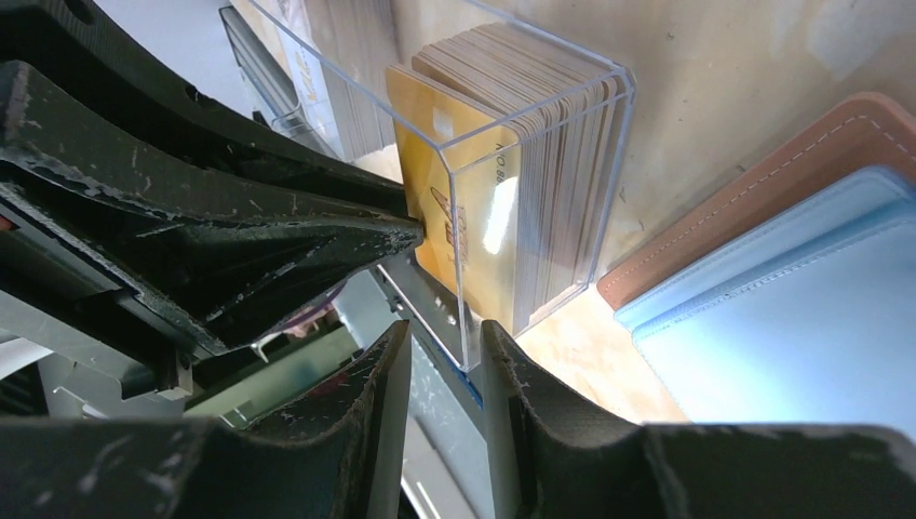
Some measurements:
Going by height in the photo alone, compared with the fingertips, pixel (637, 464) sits lower.
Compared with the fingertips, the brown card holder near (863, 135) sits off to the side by 8.0 centimetres to the right.
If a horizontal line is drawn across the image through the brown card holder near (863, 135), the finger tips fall below it.
